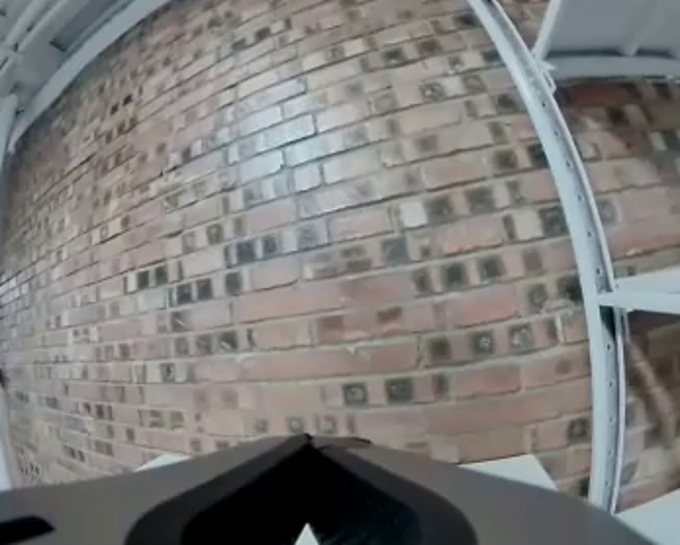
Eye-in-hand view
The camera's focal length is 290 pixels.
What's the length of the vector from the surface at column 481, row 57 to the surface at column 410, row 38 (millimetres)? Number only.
177

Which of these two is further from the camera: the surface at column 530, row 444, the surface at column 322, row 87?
surface at column 322, row 87

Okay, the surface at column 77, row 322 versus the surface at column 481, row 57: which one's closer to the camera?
surface at column 481, row 57

